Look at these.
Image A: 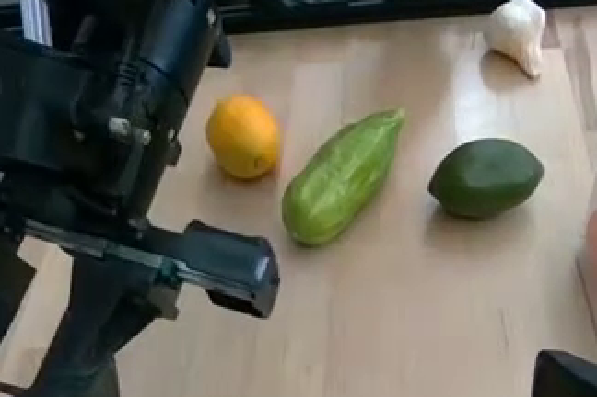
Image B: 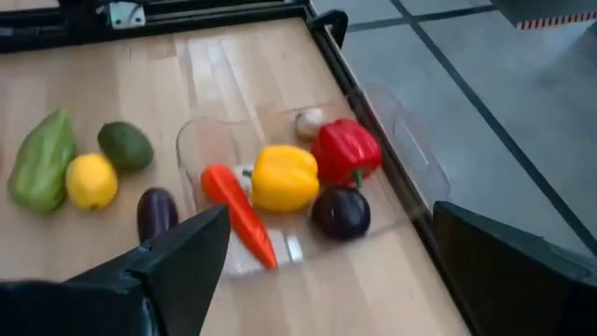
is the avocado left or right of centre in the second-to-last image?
right
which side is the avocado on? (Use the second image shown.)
left
